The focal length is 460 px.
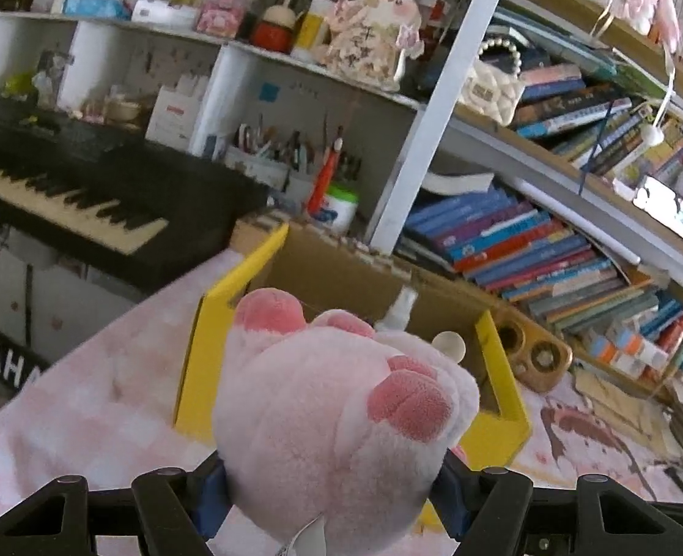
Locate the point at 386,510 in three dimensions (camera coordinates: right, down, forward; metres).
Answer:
(0.011, 0.056, 0.101)

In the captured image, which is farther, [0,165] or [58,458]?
[0,165]

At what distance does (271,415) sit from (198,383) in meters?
0.215

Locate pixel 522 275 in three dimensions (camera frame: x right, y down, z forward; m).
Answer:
(0.347, -0.011, 0.833)

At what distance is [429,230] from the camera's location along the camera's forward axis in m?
0.841

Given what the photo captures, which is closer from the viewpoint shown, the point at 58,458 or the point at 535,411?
the point at 58,458

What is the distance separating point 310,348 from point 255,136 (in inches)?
35.09

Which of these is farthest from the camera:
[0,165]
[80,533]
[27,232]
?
[0,165]

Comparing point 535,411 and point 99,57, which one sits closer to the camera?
point 535,411

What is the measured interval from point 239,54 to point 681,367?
118.0cm

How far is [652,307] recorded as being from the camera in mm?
795

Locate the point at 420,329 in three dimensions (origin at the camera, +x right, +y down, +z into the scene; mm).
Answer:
(86, 54, 487)

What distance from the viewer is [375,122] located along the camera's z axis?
983 millimetres

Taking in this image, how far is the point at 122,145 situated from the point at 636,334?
3.435 ft

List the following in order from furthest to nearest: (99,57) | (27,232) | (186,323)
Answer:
1. (99,57)
2. (27,232)
3. (186,323)

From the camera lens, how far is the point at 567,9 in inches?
24.68

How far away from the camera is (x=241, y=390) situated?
11.1 cm

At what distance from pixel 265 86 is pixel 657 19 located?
33.62 inches

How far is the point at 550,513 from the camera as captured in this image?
0.080 meters

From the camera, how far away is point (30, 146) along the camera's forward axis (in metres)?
0.679

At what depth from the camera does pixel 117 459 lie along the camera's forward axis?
0.269 meters

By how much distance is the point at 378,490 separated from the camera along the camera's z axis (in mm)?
100
